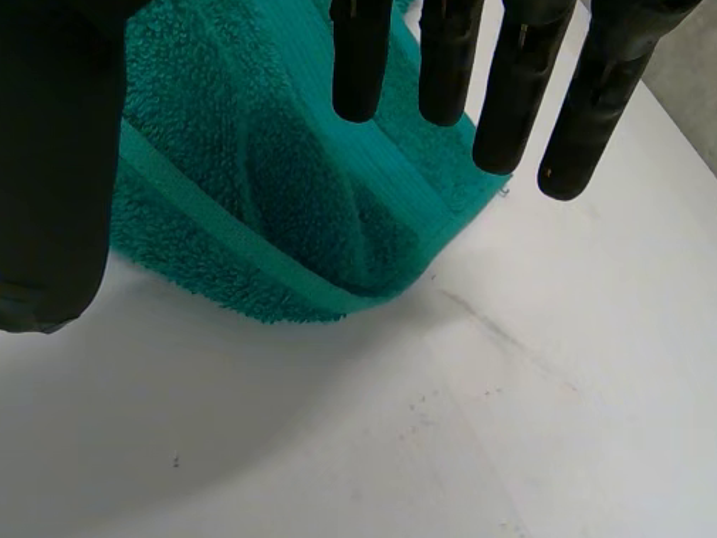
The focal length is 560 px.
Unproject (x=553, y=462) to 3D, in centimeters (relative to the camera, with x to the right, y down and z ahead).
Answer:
(7.2, 7.2, 20.7)

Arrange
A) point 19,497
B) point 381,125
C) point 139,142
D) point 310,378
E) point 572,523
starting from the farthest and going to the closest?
point 381,125 → point 572,523 → point 310,378 → point 139,142 → point 19,497

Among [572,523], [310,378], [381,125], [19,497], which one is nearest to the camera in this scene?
[19,497]

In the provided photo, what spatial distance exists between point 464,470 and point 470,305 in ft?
0.232

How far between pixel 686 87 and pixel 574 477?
554 millimetres

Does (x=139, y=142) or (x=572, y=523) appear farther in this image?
(x=572, y=523)

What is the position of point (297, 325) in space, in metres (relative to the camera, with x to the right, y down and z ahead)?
(-0.019, 0.018, 0.172)

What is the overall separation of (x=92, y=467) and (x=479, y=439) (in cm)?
12.4

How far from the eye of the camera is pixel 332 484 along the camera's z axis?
15.1 cm

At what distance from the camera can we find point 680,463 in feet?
0.844

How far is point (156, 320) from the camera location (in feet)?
0.479

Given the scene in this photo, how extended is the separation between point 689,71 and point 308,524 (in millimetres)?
650

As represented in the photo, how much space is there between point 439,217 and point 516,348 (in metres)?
0.063

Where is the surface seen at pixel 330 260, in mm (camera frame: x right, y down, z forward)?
(-9, -3, 177)

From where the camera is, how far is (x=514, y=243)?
275mm

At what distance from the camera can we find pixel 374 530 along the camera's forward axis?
151 mm

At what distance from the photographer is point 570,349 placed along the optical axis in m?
0.253

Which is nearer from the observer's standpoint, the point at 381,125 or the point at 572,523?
the point at 572,523

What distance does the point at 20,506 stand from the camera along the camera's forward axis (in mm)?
108

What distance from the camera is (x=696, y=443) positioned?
0.899 ft

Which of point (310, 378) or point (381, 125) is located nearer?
point (310, 378)

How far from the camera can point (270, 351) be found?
0.161 meters
